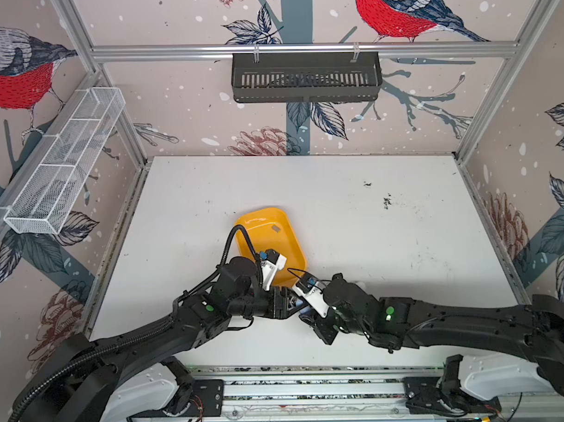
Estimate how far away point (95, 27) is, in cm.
91.2
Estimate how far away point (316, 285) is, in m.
0.706
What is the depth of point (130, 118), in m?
1.143
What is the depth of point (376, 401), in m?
0.752
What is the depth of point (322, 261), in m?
0.971
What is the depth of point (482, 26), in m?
0.906
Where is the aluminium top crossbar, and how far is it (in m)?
(83, 51), 0.926 m
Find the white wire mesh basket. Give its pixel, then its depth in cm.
(44, 197), 72.6 cm
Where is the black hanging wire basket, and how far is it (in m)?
(305, 77), 1.058 m
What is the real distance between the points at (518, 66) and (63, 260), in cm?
135.3
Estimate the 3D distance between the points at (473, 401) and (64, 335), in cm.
94.4
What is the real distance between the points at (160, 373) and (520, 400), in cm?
75.5
